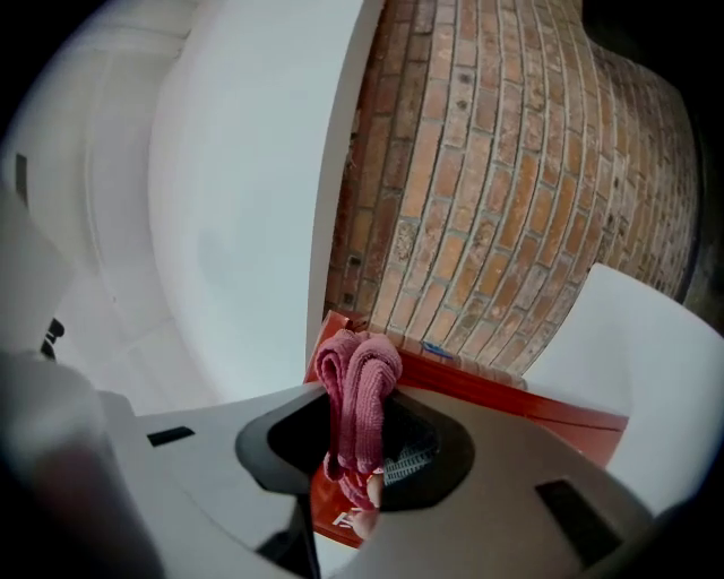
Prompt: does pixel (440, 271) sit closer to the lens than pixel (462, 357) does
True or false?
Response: true

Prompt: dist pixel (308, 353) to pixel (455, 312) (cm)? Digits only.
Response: 46

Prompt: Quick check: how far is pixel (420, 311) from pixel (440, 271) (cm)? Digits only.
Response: 13

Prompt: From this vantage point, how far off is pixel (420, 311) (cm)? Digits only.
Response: 47

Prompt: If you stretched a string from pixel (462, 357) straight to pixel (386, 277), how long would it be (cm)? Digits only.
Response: 35

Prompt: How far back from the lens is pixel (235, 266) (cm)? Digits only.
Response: 48

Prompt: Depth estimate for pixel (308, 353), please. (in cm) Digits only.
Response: 53

